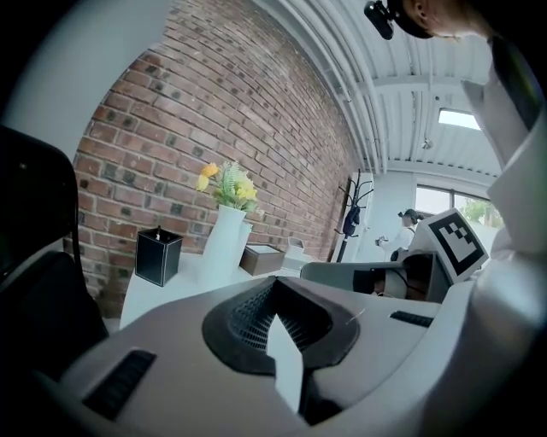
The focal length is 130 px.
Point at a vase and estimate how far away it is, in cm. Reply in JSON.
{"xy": [219, 257], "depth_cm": 32.0}
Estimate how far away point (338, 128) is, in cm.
124.5
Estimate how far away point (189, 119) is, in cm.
37.8
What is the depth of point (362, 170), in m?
2.37
